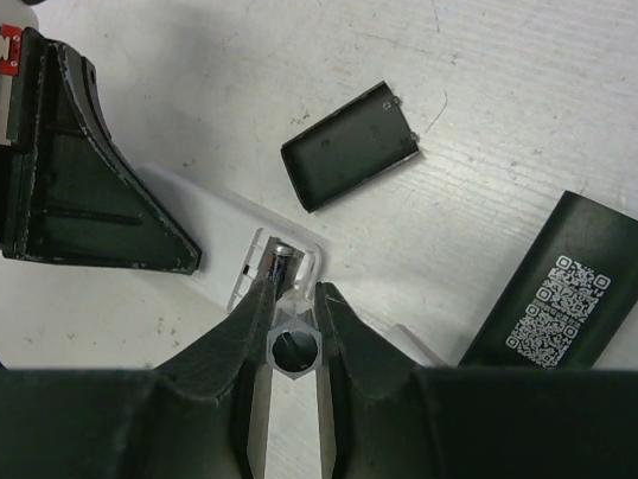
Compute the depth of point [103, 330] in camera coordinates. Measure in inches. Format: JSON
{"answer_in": 12.2}

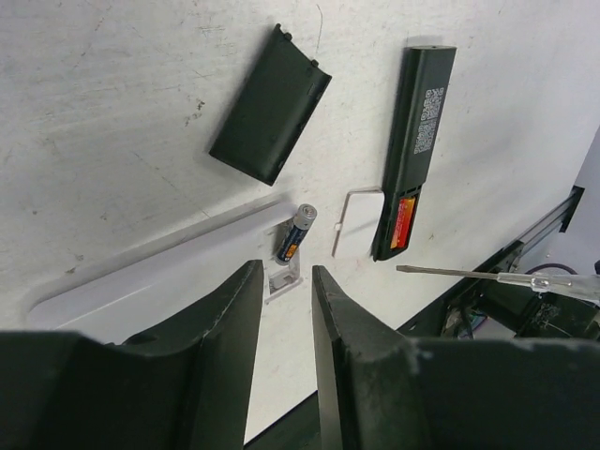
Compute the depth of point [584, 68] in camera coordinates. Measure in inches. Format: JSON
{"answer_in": 16.1}

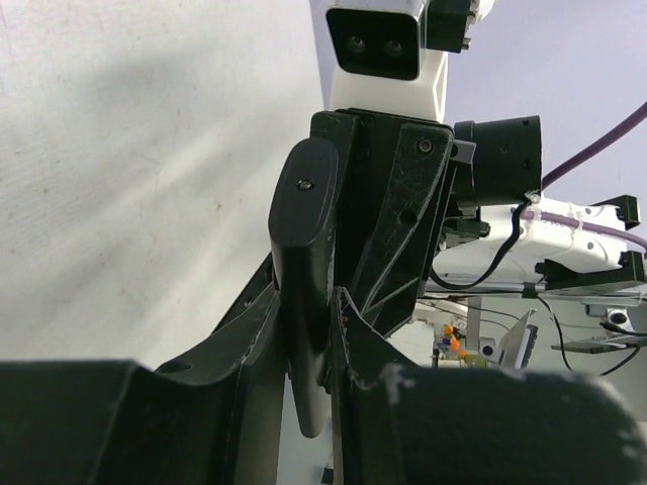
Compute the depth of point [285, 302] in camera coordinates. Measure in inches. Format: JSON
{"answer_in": 4.2}

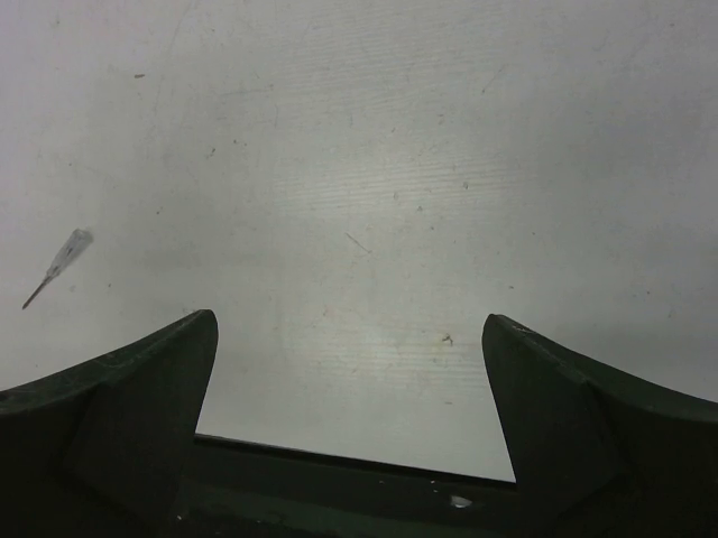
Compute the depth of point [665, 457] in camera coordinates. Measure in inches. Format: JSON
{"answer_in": 2.4}

